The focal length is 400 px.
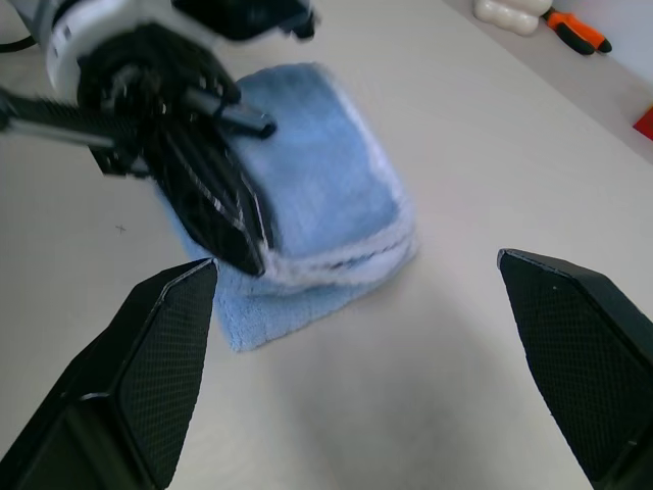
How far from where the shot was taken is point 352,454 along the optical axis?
0.174 meters

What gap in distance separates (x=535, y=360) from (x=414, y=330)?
0.429 feet

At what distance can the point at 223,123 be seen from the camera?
6.40 inches

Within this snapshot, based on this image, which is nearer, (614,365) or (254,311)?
(614,365)

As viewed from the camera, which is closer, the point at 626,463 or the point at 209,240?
the point at 626,463

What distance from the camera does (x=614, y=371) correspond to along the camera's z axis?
0.206 ft

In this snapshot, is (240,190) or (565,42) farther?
(565,42)

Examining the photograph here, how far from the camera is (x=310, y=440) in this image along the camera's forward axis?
17.4 cm

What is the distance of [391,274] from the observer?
23.0cm

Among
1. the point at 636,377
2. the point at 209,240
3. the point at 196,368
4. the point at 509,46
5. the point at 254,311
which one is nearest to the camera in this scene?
the point at 636,377

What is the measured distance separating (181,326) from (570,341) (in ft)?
0.240

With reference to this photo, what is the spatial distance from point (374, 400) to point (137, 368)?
0.490ft

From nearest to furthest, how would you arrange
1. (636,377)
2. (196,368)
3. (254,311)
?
(636,377)
(196,368)
(254,311)

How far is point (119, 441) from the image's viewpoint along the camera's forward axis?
0.190 ft

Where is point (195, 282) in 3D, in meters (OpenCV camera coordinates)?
(-0.028, 0.008, 0.088)

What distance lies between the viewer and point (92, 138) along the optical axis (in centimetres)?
14.1

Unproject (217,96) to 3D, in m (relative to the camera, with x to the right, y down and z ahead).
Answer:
(-0.040, -0.057, 0.155)

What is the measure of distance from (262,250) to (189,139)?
0.161ft

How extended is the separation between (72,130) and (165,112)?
0.102 ft

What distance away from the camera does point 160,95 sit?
0.146 m

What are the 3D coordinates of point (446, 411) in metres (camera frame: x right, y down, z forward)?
(0.059, 0.080, 0.190)

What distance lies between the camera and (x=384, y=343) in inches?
8.17

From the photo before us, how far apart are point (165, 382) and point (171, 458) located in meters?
0.014
